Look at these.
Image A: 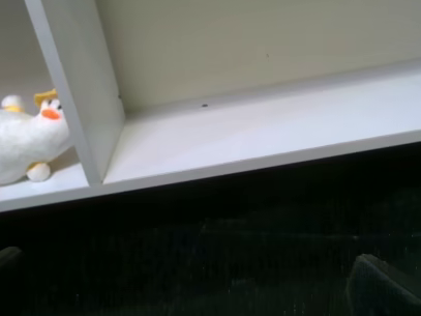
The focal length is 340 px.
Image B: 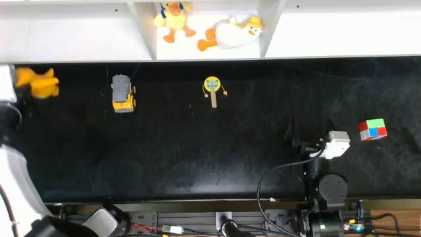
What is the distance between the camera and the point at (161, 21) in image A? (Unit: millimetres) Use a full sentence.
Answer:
The point at (161, 21) in image A is at a depth of 420 mm.
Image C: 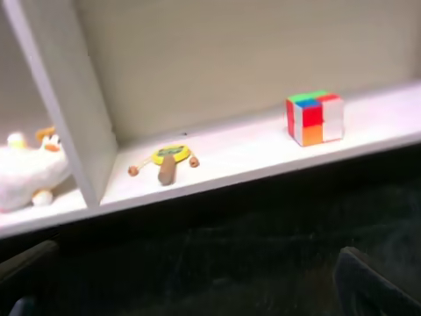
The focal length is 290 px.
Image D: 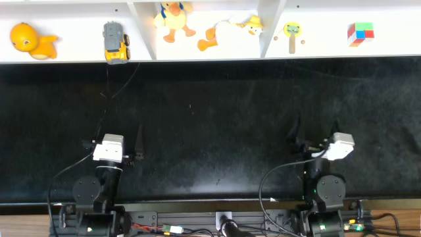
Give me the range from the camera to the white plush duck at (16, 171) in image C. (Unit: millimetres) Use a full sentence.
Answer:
From where the picture was taken, the white plush duck at (16, 171) in image C is about 301 mm away.
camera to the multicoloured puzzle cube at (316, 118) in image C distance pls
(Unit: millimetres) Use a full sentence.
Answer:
The distance between the lens and the multicoloured puzzle cube at (316, 118) in image C is 343 mm.
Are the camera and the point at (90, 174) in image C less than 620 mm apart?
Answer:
yes
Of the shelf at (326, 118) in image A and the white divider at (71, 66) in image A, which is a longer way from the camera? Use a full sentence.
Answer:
Between the shelf at (326, 118) in image A and the white divider at (71, 66) in image A, the object deeper in the scene is the shelf.
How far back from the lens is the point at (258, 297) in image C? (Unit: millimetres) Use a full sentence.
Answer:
The point at (258, 297) in image C sits 278 mm from the camera.
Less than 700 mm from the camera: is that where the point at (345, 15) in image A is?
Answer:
yes
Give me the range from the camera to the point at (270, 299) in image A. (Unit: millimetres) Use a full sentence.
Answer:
The distance between the camera and the point at (270, 299) in image A comes out to 286 mm.
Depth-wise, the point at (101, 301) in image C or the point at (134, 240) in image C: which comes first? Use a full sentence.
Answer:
Of the two, the point at (101, 301) in image C and the point at (134, 240) in image C, the one nearest the camera is the point at (101, 301) in image C.
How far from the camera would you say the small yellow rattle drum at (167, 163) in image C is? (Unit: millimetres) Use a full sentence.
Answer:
In camera coordinates, the small yellow rattle drum at (167, 163) in image C has a depth of 355 mm.
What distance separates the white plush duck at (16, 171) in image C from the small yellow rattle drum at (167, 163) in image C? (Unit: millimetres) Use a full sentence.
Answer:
From the white plush duck at (16, 171) in image C to the small yellow rattle drum at (167, 163) in image C it is 167 mm.
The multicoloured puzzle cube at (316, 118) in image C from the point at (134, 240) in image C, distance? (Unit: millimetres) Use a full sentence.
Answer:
The actual distance between the multicoloured puzzle cube at (316, 118) in image C and the point at (134, 240) in image C is close to 278 mm.
